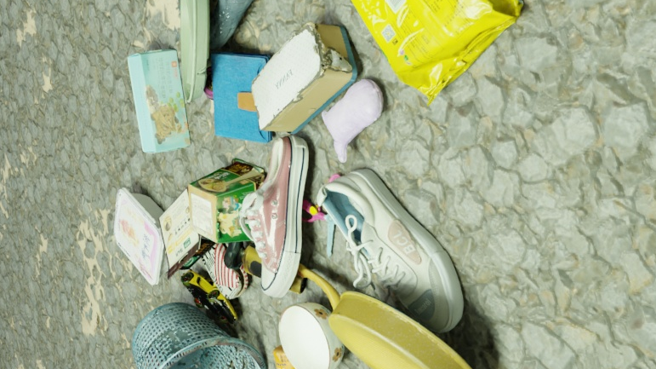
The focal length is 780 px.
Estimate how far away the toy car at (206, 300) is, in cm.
139.4
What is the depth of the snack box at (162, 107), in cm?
137.2
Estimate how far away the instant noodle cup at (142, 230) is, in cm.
153.3
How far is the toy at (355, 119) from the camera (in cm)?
100.9
